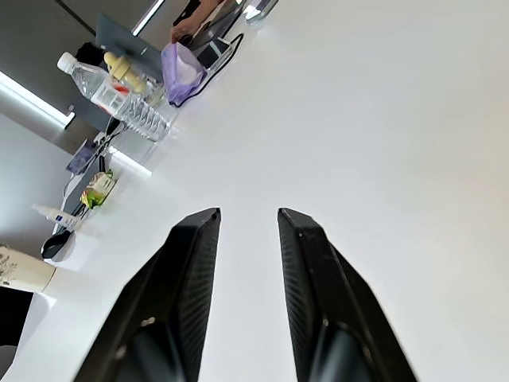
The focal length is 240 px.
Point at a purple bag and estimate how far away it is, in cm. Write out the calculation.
Location: (181, 72)
Edges: (163, 83), (195, 57)
Span in the image = √((195 - 163)² + (83 - 57)²) = 41 px
Physical span ≈ 10.9 cm
Depth = focal length · physical span / span in the image = 240 · 10.9 / 41 = 63.8 cm
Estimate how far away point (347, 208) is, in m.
0.18
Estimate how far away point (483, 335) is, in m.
0.10
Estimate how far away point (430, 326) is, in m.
0.12
